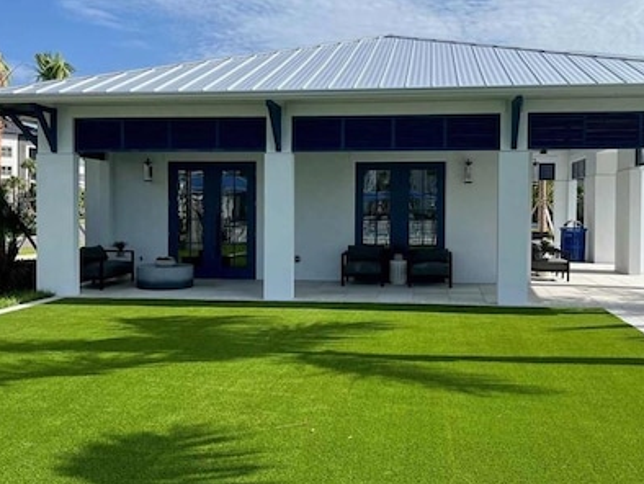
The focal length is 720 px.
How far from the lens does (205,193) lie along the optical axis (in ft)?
54.7

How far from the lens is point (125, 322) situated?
10521mm

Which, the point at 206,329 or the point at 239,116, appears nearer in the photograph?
the point at 206,329

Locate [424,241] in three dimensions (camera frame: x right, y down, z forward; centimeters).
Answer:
(227, -3, 1619)

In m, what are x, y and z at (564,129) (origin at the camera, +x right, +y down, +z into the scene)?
(4.14, -1.92, 12.40)

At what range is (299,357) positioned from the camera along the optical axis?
26.8 ft

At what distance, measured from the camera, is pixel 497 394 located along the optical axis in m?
6.56

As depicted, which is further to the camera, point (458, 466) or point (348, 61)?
point (348, 61)

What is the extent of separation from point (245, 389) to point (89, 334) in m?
3.73

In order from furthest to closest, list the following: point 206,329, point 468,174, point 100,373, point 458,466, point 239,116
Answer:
point 468,174 > point 239,116 > point 206,329 > point 100,373 > point 458,466

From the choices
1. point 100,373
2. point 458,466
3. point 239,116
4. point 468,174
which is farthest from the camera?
point 468,174

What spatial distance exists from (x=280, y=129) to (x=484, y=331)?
530 cm

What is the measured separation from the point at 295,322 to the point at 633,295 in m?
7.32

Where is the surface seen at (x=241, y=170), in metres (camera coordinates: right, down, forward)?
(-1.85, -1.63, 16.49)

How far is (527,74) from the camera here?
41.5ft

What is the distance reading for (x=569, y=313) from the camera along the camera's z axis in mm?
11686

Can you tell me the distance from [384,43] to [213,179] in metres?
5.17

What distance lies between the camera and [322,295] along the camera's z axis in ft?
44.8

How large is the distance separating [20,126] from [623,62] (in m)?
11.6

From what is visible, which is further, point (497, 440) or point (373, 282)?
point (373, 282)

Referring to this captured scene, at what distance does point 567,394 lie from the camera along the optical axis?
6585 mm

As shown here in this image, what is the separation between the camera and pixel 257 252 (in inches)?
652

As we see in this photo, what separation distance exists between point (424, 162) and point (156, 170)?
20.1 feet
